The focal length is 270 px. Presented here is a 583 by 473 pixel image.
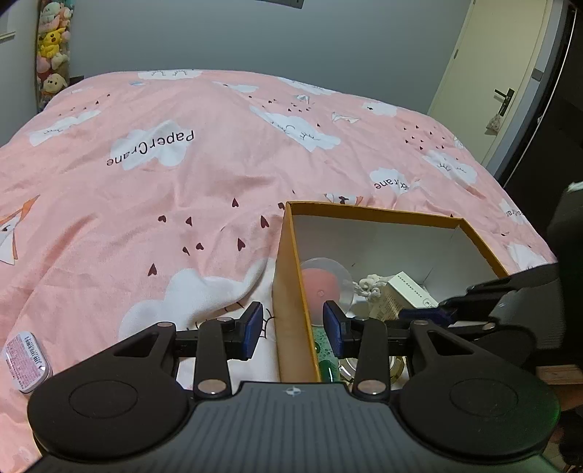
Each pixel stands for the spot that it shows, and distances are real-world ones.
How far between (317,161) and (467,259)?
34.6 centimetres

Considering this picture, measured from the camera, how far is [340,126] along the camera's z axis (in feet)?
2.443

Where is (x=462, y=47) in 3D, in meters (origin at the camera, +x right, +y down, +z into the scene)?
(1.525, -1.760, 1.595)

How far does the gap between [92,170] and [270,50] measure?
171.6cm

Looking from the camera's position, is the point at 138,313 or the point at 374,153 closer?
the point at 138,313

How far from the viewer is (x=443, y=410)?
0.046 metres

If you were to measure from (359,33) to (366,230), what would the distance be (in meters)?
2.078

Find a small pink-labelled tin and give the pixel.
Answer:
(26, 358)

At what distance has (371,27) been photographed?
1.518m

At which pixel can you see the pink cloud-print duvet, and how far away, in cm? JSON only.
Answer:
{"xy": [182, 182], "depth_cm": 38.6}

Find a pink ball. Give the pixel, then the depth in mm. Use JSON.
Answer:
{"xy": [324, 284], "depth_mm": 247}

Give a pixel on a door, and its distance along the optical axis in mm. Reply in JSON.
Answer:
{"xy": [488, 84], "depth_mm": 1483}

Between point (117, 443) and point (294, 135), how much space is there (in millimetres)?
658

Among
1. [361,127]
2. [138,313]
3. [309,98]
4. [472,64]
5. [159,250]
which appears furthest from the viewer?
[472,64]

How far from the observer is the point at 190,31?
4.226 feet

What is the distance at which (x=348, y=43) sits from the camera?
160.7 centimetres

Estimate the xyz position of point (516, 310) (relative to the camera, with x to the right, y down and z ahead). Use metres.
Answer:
(0.134, 0.040, 0.119)

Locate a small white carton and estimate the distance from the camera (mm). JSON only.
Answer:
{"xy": [408, 295], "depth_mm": 237}

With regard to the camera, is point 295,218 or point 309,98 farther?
point 309,98

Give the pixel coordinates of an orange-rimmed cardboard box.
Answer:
(288, 255)

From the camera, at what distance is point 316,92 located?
98.0 centimetres

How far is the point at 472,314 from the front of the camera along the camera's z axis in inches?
6.51

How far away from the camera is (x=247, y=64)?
158.6 cm
